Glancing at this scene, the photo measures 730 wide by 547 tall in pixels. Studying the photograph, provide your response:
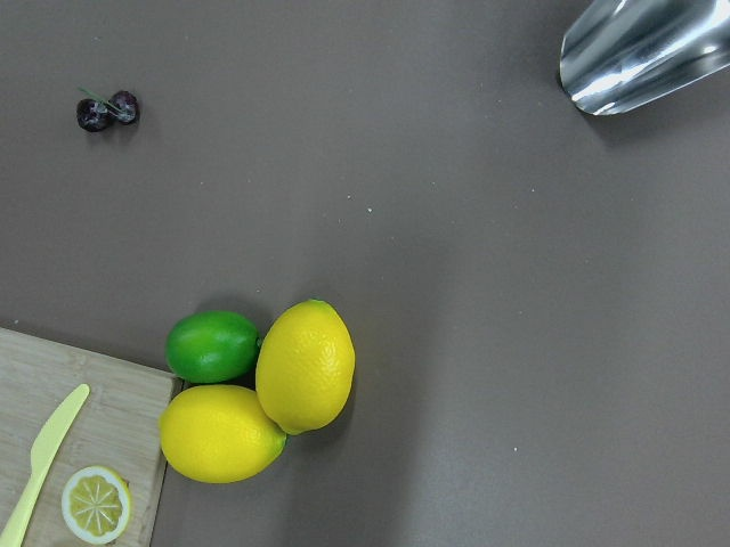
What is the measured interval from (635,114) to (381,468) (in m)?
0.31

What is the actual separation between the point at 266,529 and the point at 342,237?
0.23m

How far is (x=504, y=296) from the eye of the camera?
14.83 inches

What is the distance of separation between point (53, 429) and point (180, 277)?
15.7cm

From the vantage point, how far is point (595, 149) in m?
0.37

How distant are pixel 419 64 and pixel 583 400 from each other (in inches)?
10.69

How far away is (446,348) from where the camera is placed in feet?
1.25

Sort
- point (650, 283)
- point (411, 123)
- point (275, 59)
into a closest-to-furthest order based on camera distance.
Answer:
point (650, 283), point (411, 123), point (275, 59)

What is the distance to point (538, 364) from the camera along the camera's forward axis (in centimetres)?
36.9

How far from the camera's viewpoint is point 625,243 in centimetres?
36.3

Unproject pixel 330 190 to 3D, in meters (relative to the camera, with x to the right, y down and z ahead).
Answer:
(-0.028, -0.063, 0.407)

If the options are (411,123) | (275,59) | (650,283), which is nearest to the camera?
(650,283)

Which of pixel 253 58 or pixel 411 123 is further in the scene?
pixel 253 58

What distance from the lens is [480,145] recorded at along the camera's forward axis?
1.267 feet

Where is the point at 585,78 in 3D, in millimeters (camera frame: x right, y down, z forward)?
(151, -134, 364)

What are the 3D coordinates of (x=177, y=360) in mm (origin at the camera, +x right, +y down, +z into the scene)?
(-134, 63, 374)

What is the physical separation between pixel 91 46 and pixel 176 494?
0.39 meters

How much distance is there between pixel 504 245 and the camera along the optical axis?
1.243 feet

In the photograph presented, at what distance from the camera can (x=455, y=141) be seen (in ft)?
1.28

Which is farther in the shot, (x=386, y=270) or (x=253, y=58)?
(x=253, y=58)

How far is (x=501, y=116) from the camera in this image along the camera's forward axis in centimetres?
38.5

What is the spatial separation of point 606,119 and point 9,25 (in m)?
0.52

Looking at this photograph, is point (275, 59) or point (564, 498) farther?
point (275, 59)
